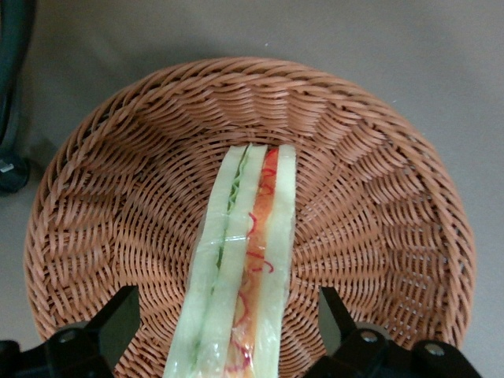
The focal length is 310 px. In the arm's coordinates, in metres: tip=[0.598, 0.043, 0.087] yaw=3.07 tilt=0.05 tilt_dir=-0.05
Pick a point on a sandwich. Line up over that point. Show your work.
Sandwich: at (244, 261)
Spot straight below the gripper: (231, 290)
Error right in the image ≈ 0.008 m
Error up in the image ≈ 0.019 m
Image right, in the arm's axes = (cos(yaw), sin(yaw)) = (cos(3.07), sin(3.07)) = (-0.997, 0.072)
Image up, in the arm's axes = (-sin(yaw), cos(yaw)) = (-0.072, -0.997)
Move = error right · image right + error up · image up = 0.008 · (-0.997, 0.072) + 0.019 · (-0.072, -0.997) = (-0.009, -0.018) m
Target = tip + move = (0.598, 0.043) + (-0.009, -0.018) = (0.589, 0.025) m
Distance to move = √((-0.009)² + (-0.018)²) = 0.02012 m
Lined up before the move (within 0.02 m)? 0.02012 ≥ 0.02, so no
